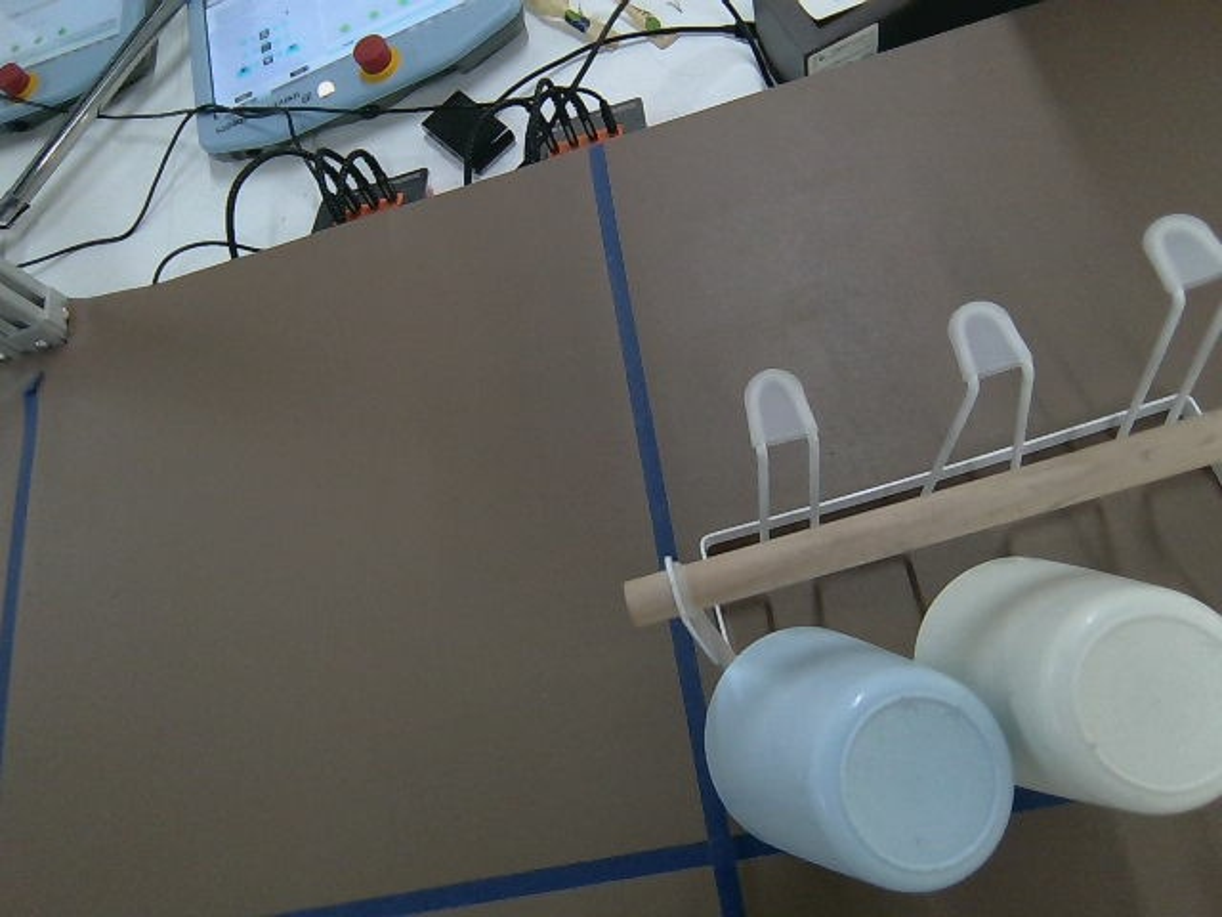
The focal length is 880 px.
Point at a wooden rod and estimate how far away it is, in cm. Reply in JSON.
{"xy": [1159, 453], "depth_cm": 23.1}
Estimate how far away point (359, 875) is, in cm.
42.0
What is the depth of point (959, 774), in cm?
23.2
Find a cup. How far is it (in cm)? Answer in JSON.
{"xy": [850, 755], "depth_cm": 23.0}
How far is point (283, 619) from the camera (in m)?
0.48
